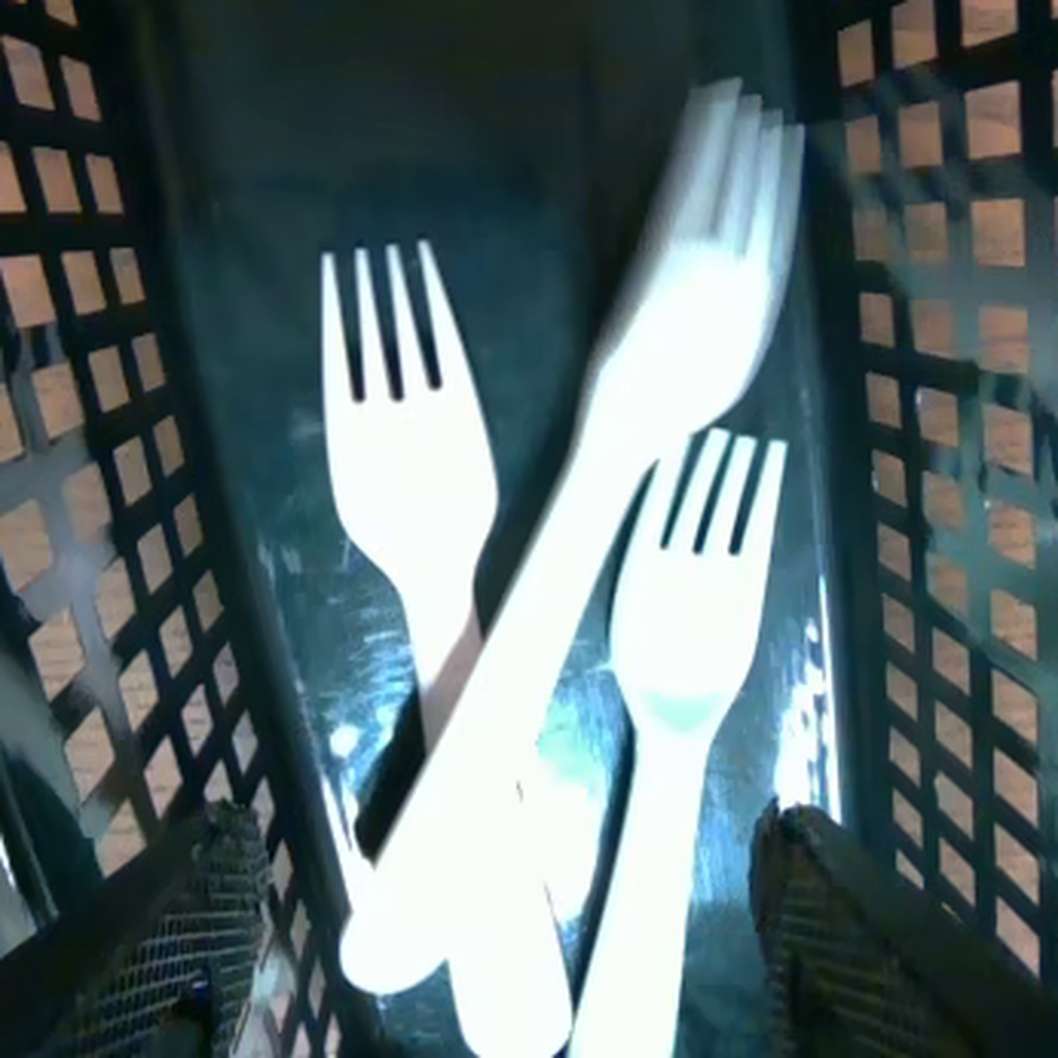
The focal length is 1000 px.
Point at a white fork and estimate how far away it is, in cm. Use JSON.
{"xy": [683, 344], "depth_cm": 15.2}
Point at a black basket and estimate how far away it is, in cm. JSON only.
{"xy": [38, 157], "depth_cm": 11.5}
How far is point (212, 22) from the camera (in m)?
0.148
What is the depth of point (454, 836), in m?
0.175
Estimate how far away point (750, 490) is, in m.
0.170
